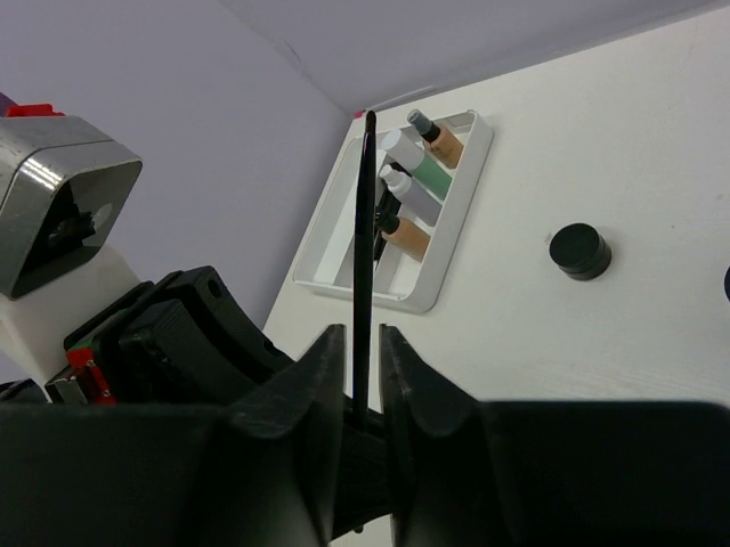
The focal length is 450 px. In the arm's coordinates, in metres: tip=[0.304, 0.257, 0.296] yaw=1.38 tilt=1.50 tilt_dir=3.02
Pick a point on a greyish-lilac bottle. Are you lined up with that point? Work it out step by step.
Greyish-lilac bottle: pixel (416, 203)
Spot straight below the gripper: (640, 471)
Error right in the picture ~ -0.135 m
Error up in the picture ~ 0.316 m
Picture right, in the arm's axes = (cos(yaw), sin(yaw)) = (cos(1.38), sin(1.38)) = (0.190, 0.982)
Picture up, in the arm's axes = (-sin(yaw), cos(yaw)) = (-0.982, 0.190)
Move = error right * picture right + error up * picture up = -0.135 * (0.190, 0.982) + 0.316 * (-0.982, 0.190) = (-0.336, -0.073) m
Target = tip + move = (0.304, 0.257) + (-0.336, -0.073) = (-0.032, 0.184) m
Distance to move = sqrt((-0.336)**2 + (-0.073)**2) = 0.344 m
Lined up (within 0.02 m)? 0.344 >= 0.02, so no
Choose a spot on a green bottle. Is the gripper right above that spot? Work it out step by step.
Green bottle: pixel (424, 173)
Spot straight below the gripper: (640, 471)
Error right in the picture ~ -0.113 m
Error up in the picture ~ 0.344 m
Picture right, in the arm's axes = (cos(yaw), sin(yaw)) = (cos(1.38), sin(1.38)) = (0.190, 0.982)
Picture up, in the arm's axes = (-sin(yaw), cos(yaw)) = (-0.982, 0.190)
Move = error right * picture right + error up * picture up = -0.113 * (0.190, 0.982) + 0.344 * (-0.982, 0.190) = (-0.359, -0.046) m
Target = tip + move = (0.304, 0.257) + (-0.359, -0.046) = (-0.055, 0.211) m
Distance to move = sqrt((-0.359)**2 + (-0.046)**2) = 0.362 m
Lined up (within 0.02 m)? 0.362 >= 0.02, so no
